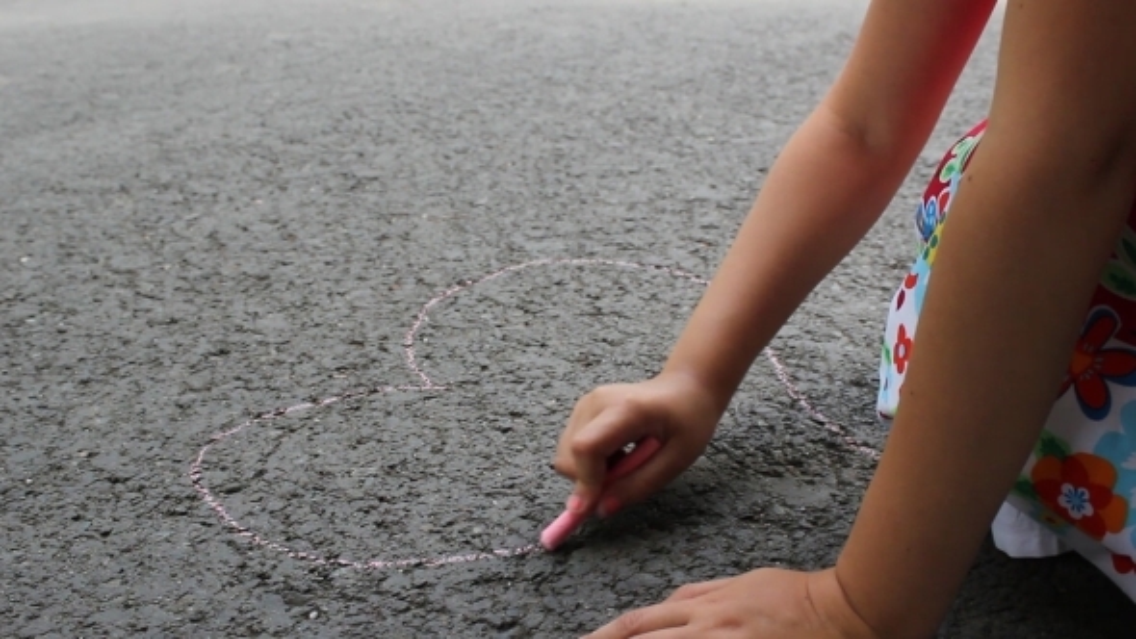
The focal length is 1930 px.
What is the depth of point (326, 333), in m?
1.278
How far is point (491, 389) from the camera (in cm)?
119.9
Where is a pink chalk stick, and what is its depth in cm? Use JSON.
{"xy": [613, 476], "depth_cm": 105.8}
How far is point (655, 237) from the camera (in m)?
1.436
